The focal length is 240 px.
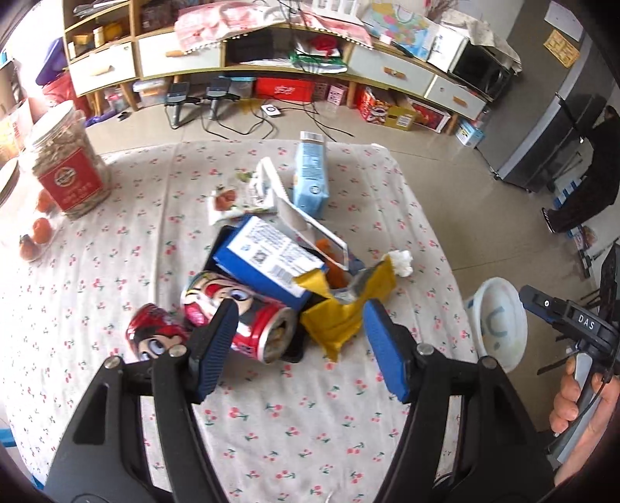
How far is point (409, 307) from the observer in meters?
0.264

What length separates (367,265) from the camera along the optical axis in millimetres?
284

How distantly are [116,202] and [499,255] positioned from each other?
1.302 meters

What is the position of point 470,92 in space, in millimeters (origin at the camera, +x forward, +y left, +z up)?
(890, -979, 867)

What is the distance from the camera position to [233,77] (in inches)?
33.04

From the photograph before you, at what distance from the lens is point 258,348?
0.147m

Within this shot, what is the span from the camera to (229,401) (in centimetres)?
18.4

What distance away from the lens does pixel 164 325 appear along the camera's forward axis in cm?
17.0

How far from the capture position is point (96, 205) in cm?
24.3

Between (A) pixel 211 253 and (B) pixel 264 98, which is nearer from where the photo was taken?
(A) pixel 211 253

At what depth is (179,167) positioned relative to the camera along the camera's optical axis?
0.977 ft

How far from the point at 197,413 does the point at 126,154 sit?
0.379 m

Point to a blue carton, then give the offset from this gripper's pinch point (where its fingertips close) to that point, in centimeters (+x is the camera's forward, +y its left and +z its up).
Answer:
(267, 255), offset (7.8, 2.8, 2.4)

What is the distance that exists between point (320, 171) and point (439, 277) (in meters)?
0.224

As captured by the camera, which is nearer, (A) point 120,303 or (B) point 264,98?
(A) point 120,303

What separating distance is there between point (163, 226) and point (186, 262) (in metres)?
0.056

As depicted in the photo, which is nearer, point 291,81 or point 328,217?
point 328,217

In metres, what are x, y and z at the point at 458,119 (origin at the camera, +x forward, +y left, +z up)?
(1.225, -1.110, 0.867)

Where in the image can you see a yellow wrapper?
(341, 321)
